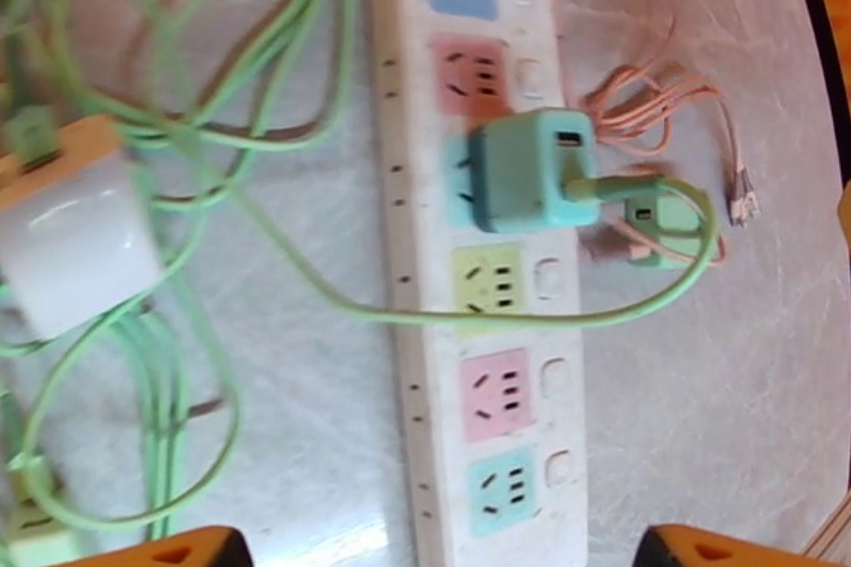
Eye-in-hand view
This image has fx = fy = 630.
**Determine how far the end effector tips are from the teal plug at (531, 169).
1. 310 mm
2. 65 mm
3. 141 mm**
3. 141 mm

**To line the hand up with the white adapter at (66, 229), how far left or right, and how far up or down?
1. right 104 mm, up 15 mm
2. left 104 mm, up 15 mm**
2. left 104 mm, up 15 mm

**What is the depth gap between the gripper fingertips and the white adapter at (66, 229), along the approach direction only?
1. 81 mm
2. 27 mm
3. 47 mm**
1. 81 mm

